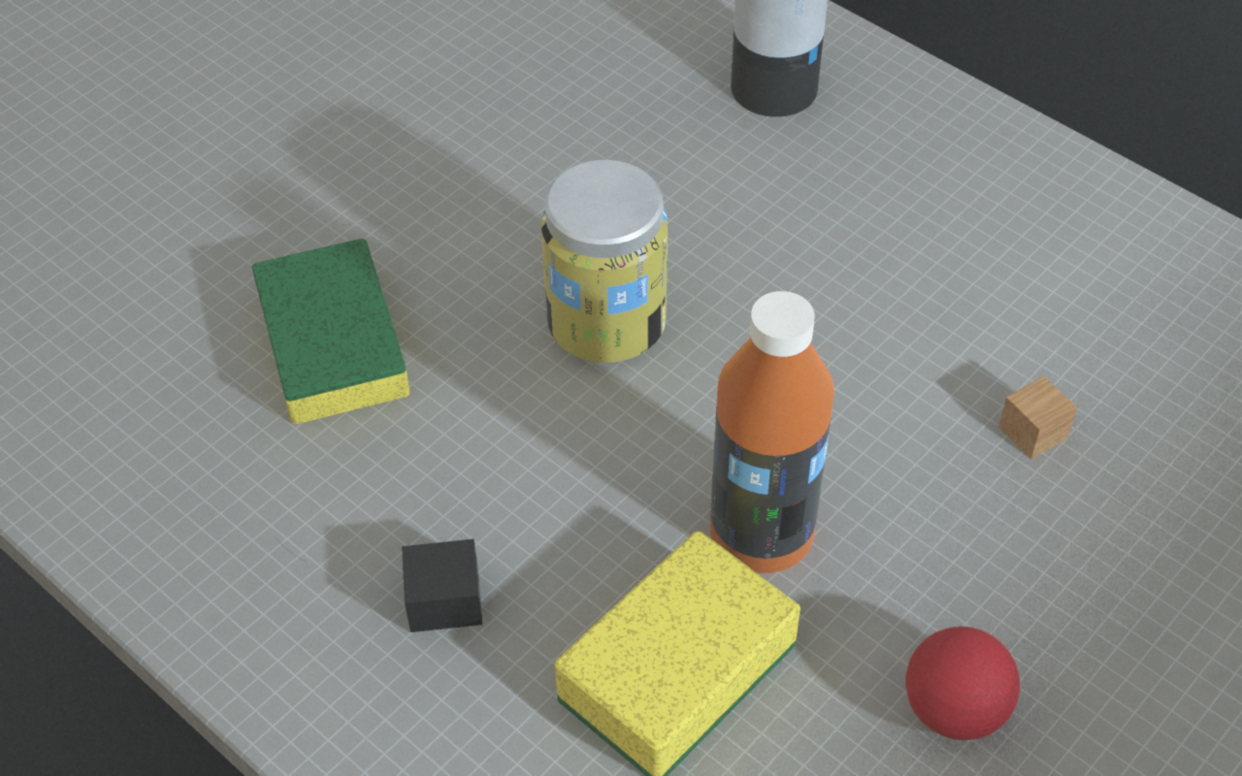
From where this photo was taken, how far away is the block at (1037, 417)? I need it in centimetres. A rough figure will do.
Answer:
Its depth is about 98 cm.
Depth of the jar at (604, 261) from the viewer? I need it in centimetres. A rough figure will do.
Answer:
Roughly 97 cm from the viewpoint.
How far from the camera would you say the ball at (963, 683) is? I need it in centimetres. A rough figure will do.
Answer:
About 85 cm from the camera.
